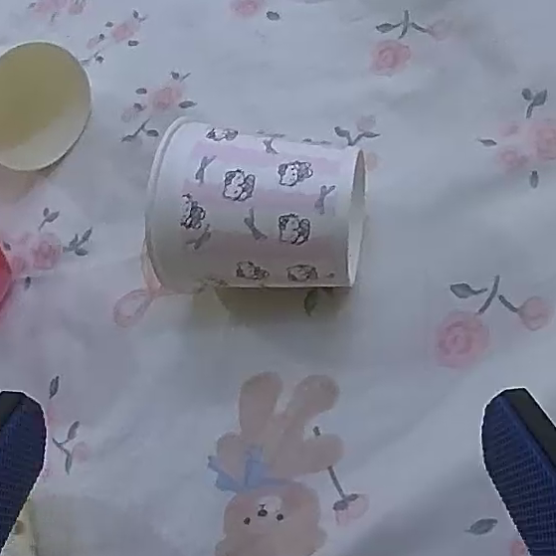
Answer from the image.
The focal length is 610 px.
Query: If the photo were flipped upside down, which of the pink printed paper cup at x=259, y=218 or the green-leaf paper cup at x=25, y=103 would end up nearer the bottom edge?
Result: The green-leaf paper cup
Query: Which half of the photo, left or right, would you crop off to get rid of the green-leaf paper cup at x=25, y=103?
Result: Left
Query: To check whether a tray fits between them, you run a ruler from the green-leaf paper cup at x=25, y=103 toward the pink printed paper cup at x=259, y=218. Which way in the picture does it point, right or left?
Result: Right
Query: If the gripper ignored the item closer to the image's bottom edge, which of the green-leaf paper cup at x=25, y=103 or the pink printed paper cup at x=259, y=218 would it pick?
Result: The green-leaf paper cup
